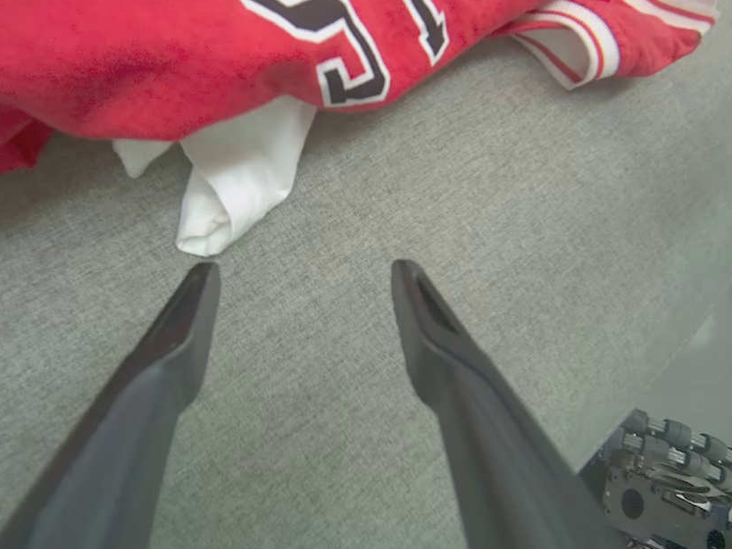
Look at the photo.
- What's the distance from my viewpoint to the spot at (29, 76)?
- 6.5 centimetres.
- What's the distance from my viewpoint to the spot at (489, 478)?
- 6.6 centimetres.
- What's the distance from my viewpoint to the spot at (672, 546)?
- 43.4 centimetres.
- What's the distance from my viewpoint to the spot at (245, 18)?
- 8.5 centimetres.
